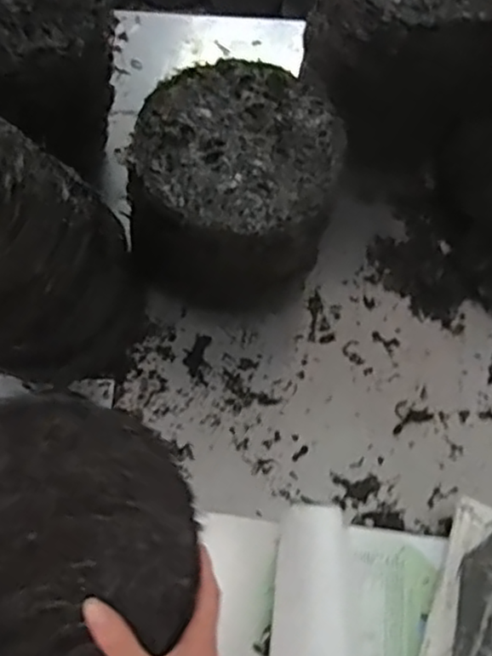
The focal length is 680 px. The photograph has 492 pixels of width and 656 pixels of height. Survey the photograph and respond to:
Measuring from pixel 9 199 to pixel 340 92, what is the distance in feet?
1.391

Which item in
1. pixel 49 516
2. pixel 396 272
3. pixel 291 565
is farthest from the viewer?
pixel 396 272

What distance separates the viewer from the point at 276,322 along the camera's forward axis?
79.5cm

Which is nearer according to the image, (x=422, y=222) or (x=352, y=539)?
(x=352, y=539)

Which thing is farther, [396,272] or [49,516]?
[396,272]

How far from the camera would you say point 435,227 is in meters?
0.863

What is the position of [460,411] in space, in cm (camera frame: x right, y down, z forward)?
(23.2, 9.3, 76.6)

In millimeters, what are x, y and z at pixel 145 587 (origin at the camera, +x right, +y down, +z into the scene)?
(-66, 170, 431)

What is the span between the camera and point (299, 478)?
2.361 feet

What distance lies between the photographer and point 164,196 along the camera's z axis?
61.5 cm

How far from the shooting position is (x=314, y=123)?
2.216 feet

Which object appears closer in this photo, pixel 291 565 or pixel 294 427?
pixel 291 565

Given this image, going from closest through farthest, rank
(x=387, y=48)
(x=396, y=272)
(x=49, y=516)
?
1. (x=49, y=516)
2. (x=387, y=48)
3. (x=396, y=272)

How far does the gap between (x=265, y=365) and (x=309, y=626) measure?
28.6 cm

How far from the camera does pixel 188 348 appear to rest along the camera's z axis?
30.49 inches

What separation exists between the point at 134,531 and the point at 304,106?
1.457 feet

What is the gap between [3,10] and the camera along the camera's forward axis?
65.9 centimetres

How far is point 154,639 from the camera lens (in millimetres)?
424

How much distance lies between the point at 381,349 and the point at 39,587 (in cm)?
48.8

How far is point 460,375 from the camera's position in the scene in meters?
0.786

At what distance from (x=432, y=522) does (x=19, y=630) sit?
0.444 meters

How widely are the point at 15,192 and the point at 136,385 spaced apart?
0.270 metres

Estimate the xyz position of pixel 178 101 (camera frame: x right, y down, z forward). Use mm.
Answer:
(-66, -216, 663)
